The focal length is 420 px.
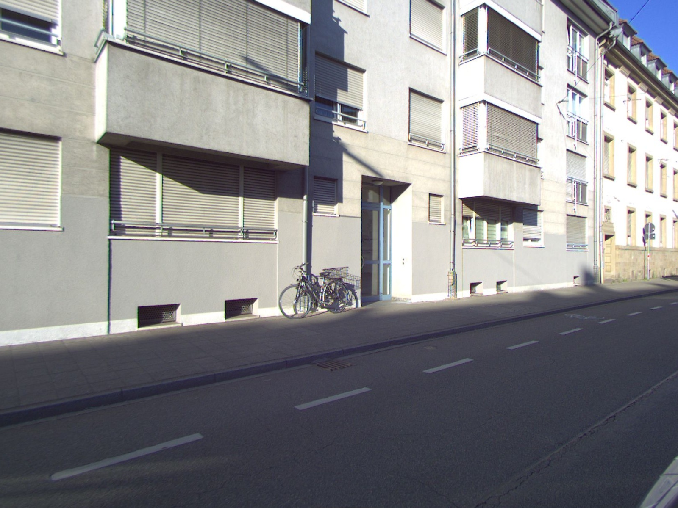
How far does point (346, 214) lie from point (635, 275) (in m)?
21.1

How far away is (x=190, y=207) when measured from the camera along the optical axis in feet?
25.7

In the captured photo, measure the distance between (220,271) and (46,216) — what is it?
282cm

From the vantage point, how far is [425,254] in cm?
1180

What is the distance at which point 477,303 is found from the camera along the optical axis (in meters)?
11.2

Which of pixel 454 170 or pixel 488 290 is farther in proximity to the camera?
pixel 488 290

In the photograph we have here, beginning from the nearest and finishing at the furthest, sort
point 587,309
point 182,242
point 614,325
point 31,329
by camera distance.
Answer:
1. point 31,329
2. point 182,242
3. point 614,325
4. point 587,309

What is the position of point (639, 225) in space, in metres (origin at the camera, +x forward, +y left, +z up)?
(23.39, -17.03, 1.59)

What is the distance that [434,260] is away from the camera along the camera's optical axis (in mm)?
12033

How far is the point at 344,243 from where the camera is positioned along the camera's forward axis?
32.6ft

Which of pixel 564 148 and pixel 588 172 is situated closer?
pixel 564 148

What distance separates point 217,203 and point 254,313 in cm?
224

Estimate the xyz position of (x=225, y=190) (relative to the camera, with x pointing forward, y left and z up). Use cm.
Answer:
(824, 221, 118)

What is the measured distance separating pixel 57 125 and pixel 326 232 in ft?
17.3

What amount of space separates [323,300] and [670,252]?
28733 millimetres

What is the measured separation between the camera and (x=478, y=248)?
44.0 feet

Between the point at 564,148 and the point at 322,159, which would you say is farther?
the point at 564,148

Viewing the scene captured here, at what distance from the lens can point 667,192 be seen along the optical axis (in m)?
26.8

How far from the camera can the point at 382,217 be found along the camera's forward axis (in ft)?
38.7

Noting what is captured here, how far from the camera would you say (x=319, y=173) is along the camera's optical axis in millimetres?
9498

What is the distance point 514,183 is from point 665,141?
21.3m

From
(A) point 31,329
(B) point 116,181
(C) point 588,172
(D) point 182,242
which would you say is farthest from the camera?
(C) point 588,172

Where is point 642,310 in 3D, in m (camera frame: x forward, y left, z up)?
(10.94, -8.04, -1.43)
